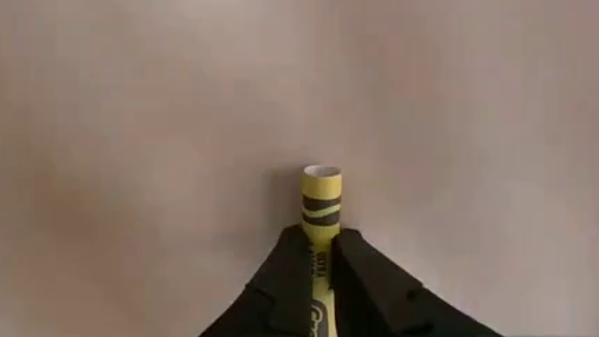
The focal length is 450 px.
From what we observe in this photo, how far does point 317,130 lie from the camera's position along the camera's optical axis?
105 mm

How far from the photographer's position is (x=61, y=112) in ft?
0.35

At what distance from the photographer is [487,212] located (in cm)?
11.2

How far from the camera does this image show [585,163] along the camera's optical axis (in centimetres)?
10.6

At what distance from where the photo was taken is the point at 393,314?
0.07 meters

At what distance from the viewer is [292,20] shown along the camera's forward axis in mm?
96

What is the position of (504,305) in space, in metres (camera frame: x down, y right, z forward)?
(0.037, 0.055, 0.122)

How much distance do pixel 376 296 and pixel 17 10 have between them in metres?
0.10

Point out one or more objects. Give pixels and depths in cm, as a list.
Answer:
- yellow crayon (318, 213): 10.5 cm

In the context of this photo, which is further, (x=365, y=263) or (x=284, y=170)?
(x=284, y=170)

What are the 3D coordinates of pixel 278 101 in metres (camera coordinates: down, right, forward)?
(-0.015, -0.005, 0.103)

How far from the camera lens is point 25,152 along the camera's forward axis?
0.11 meters

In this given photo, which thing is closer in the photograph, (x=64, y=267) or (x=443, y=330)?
(x=443, y=330)

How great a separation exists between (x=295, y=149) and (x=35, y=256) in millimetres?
80

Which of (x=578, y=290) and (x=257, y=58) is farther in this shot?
(x=578, y=290)

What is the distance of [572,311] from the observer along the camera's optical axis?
122 mm

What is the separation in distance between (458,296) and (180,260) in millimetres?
76
